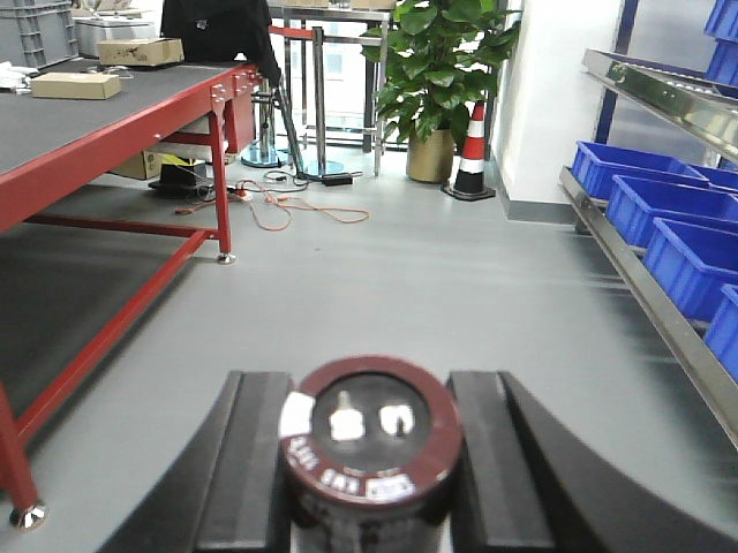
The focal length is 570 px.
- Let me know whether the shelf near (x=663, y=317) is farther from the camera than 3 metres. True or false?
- false
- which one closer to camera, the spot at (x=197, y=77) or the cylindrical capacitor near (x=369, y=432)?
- Between the spot at (x=197, y=77) and the cylindrical capacitor near (x=369, y=432), the lens is nearest to the cylindrical capacitor near (x=369, y=432).
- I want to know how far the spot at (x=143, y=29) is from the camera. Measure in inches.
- Looking through the camera, the spot at (x=143, y=29) is about 95.0 inches away.
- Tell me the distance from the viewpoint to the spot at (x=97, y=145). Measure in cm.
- The spot at (x=97, y=145) appears at a camera distance of 140.1 centimetres.
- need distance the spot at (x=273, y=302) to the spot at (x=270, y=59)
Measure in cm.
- In the real scene, the spot at (x=273, y=302) and the spot at (x=270, y=59) are separated by 110.8 centimetres, point to point.
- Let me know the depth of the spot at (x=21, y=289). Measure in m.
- The spot at (x=21, y=289) has a depth from the camera of 2.142 metres.
